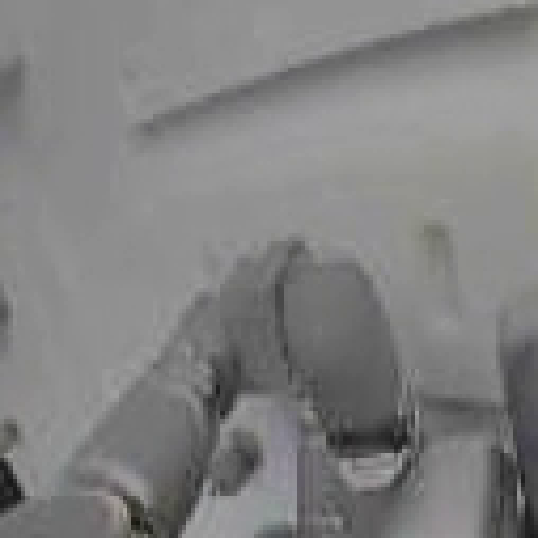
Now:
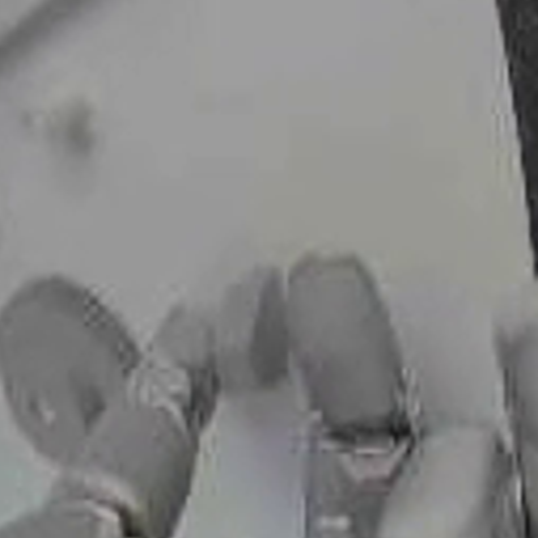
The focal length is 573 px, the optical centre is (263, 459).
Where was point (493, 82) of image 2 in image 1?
out of view
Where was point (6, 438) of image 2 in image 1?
out of view
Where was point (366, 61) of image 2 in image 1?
out of view
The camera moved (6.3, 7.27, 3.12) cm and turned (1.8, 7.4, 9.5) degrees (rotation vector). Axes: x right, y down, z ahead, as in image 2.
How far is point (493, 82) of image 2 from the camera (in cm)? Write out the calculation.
Match in image 1: out of view, so can't triangulate
Depth by eye ≈ 9.6 cm
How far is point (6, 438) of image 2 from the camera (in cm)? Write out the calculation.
Match in image 1: out of view, so can't triangulate
Depth by eye ≈ 23.4 cm
